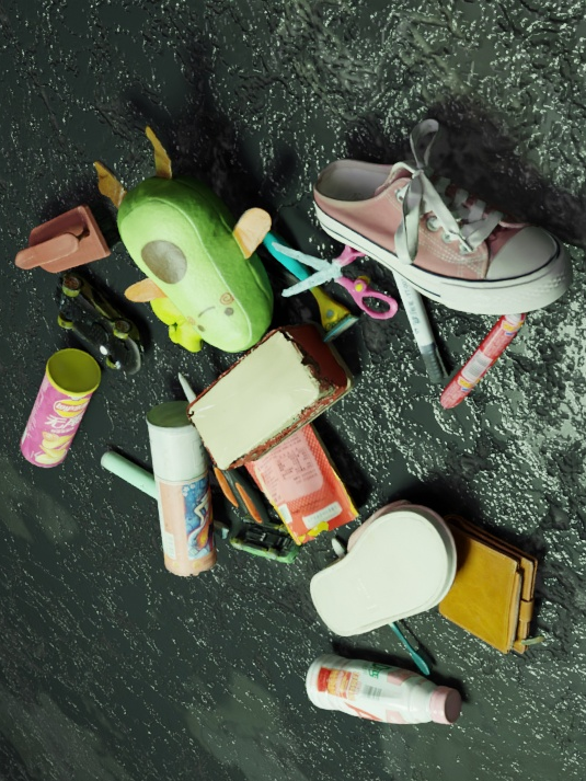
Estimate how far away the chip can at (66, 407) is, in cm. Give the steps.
Edge pixels: (81, 350), (41, 467)
Actual size parallel to the image plane: about 17.1 cm
Size in the image = sqrt((81 - 41)^2 + (467 - 350)^2) = 124 px
Focal length: about 1010 px
Distance = focal length * actual size / size in the image = 1010 * 17.1 / 124 = 139.3 cm
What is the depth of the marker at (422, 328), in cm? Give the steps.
Edge pixels: (404, 278), (439, 384)
Actual size parallel to the image plane: about 10.1 cm
Size in the image = sqrt((439 - 404)^2 + (384 - 278)^2) = 112 px
Distance = focal length * actual size / size in the image = 1010 * 10.1 / 112 = 91.1 cm
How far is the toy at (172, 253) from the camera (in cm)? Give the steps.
Edge pixels: (98, 182), (273, 308)
Actual size parallel to the image plane: about 21.2 cm
Size in the image = sqrt((273 - 98)^2 + (308 - 182)^2) = 216 px
Distance = focal length * actual size / size in the image = 1010 * 21.2 / 216 = 99.1 cm
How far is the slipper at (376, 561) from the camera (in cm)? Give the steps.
Edge pixels: (313, 605), (452, 535)
Actual size parallel to the image plane: about 16.8 cm
Size in the image = sqrt((452 - 313)^2 + (605 - 535)^2) = 156 px
Distance = focal length * actual size / size in the image = 1010 * 16.8 / 156 = 108.8 cm
